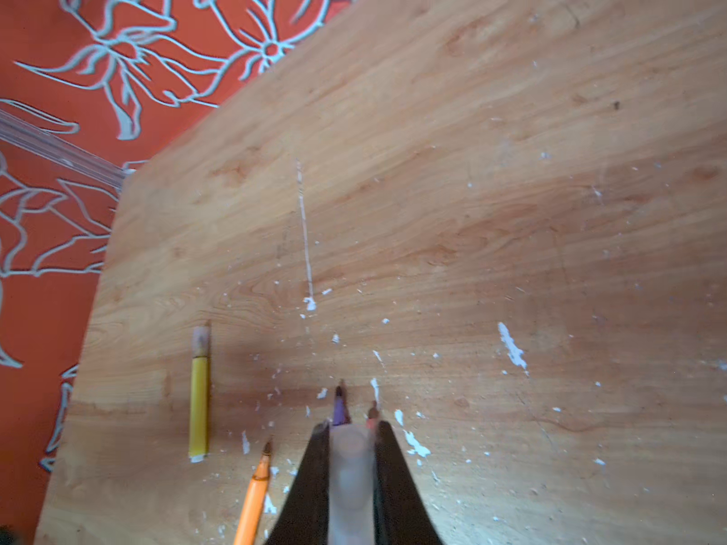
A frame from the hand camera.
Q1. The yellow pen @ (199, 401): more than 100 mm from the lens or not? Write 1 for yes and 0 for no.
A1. 1

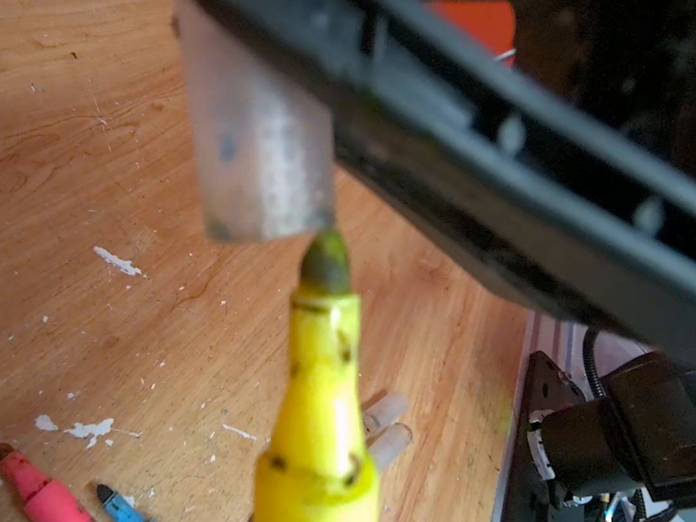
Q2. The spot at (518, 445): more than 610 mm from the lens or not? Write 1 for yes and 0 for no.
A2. 0

